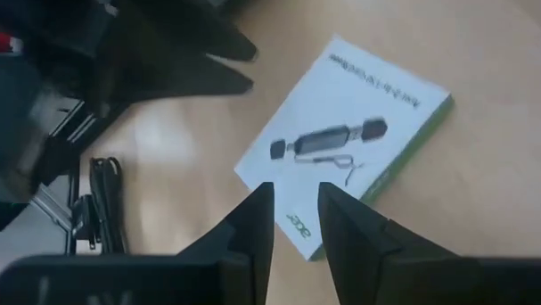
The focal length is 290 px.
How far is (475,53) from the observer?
150mm

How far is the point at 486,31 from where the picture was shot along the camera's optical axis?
14.9cm

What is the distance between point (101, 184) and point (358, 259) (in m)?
0.32

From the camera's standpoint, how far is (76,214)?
318 millimetres

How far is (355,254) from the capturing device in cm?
7.4

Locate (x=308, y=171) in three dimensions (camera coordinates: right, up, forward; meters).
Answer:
(0.023, -0.011, 0.173)

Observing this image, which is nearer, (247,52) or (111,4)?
(111,4)

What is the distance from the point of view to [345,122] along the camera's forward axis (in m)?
0.17

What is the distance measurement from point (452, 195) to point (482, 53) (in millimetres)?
75

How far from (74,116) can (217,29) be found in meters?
0.34

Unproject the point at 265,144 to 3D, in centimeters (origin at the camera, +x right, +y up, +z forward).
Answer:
(-0.4, 0.5, 19.9)

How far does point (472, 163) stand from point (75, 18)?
181 mm

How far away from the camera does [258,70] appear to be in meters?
0.24

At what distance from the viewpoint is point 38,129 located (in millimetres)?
96

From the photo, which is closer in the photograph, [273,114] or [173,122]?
[273,114]

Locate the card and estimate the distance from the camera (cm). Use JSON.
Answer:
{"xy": [341, 141], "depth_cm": 16.5}

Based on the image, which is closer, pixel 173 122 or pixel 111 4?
pixel 111 4

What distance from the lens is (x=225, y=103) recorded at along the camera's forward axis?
255 mm
